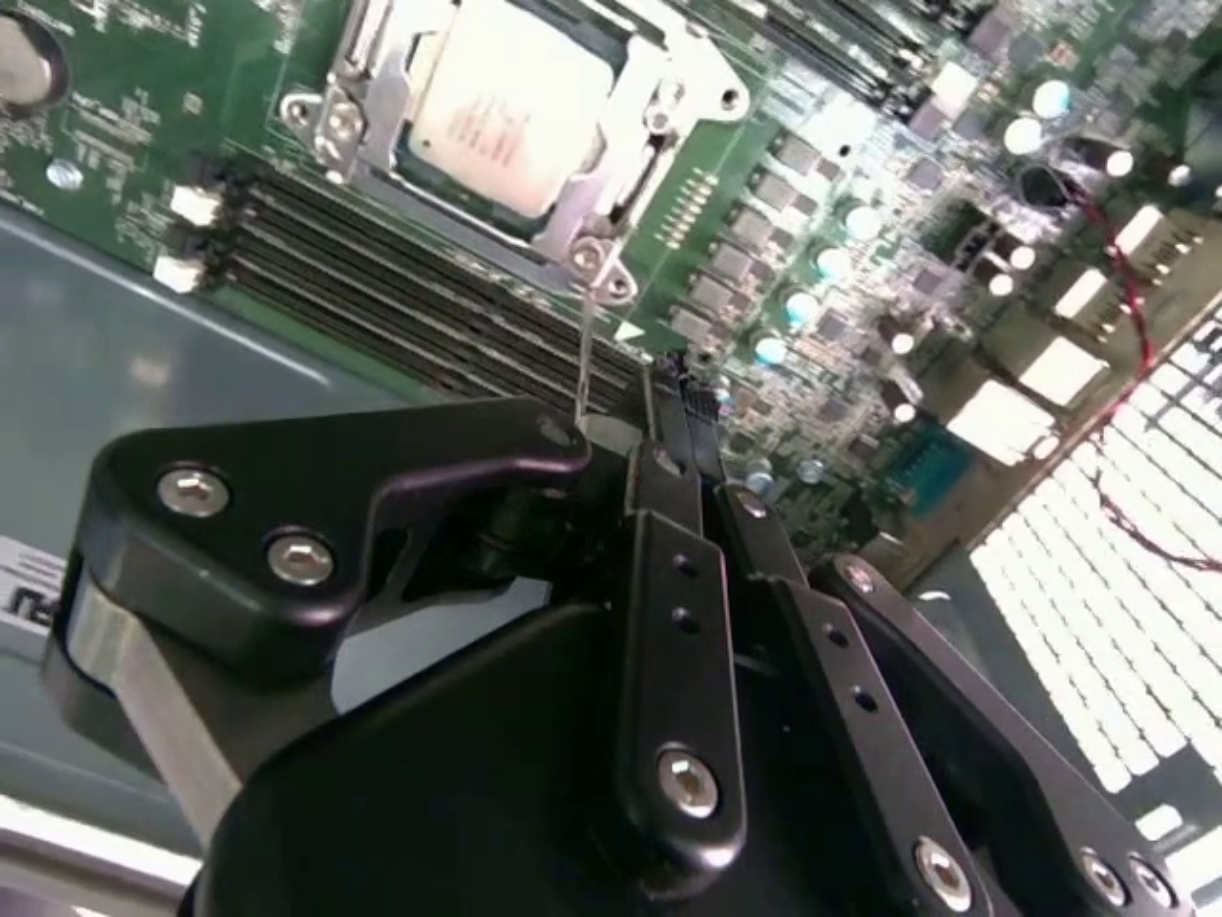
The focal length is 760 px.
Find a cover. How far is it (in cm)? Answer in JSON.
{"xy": [384, 96], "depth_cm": 18.3}
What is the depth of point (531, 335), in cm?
21.9
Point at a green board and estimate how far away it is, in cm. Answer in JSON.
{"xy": [841, 230], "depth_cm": 20.1}
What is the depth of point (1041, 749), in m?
0.093
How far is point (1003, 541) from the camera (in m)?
0.199
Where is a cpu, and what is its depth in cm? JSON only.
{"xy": [501, 106], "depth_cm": 18.2}
